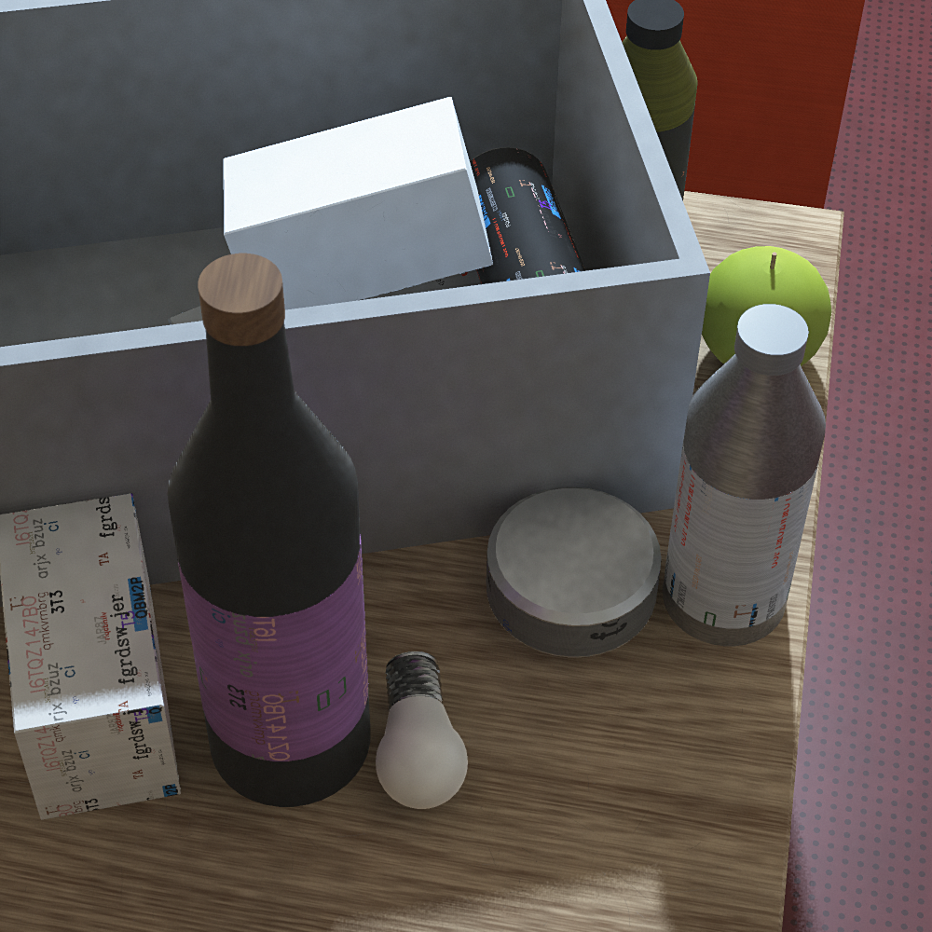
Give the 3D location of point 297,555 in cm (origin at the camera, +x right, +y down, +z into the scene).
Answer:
(-6.5, 3.5, 77.1)

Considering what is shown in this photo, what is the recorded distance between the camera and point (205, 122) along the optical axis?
1.093 m

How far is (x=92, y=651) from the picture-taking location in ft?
2.873

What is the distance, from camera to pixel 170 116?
1.085 m

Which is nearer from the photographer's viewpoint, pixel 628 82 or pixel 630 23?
pixel 628 82

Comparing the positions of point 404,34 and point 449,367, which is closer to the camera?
point 449,367

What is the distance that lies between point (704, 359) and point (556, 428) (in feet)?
0.545

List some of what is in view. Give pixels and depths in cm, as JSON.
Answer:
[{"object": "bottle", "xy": [269, 557], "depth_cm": 76.8}]

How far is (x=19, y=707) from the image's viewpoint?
2.809 ft

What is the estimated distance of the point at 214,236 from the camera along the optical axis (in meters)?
1.150

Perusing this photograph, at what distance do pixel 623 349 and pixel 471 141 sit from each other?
0.263 metres

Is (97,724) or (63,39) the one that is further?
(63,39)

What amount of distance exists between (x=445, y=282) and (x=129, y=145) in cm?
19.3

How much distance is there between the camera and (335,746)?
88.8cm

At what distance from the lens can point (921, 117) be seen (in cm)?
250.8

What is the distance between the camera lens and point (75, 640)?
2.884ft

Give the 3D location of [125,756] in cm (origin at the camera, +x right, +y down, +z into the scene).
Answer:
(-15.1, 12.9, 88.1)

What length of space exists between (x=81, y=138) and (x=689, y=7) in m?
0.576
